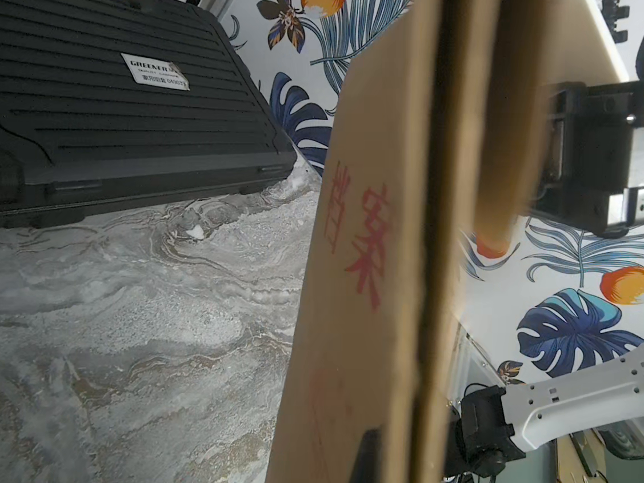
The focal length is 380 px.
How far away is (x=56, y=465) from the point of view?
0.328m

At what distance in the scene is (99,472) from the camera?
1.113 ft

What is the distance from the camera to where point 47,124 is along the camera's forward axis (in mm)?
375

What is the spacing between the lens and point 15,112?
0.363 m

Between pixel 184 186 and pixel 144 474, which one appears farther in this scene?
pixel 184 186

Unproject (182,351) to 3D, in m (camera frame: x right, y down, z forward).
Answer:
(-0.136, 0.104, 0.425)

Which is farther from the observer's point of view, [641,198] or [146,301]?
[146,301]

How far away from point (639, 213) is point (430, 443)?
0.184 metres

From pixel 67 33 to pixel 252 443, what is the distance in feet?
1.420

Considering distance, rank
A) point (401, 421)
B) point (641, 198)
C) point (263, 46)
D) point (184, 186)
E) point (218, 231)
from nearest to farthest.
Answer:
1. point (401, 421)
2. point (641, 198)
3. point (184, 186)
4. point (218, 231)
5. point (263, 46)

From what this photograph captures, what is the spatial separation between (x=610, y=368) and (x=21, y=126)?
61.6 cm

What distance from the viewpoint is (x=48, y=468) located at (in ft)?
1.065

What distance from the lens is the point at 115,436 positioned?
35.8 centimetres

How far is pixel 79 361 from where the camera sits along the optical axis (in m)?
0.370

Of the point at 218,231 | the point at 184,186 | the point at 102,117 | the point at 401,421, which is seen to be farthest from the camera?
the point at 218,231

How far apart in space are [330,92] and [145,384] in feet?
1.873

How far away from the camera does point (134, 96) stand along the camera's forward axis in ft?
1.489

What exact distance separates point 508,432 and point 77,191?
20.28 inches

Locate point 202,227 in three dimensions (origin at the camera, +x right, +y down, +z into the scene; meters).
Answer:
(-0.143, -0.017, 0.519)

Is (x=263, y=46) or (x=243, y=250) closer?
(x=243, y=250)

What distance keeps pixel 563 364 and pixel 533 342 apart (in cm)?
7.5

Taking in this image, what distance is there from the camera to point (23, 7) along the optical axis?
422 mm

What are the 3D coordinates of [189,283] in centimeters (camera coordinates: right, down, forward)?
(-14.3, 4.4, 46.9)
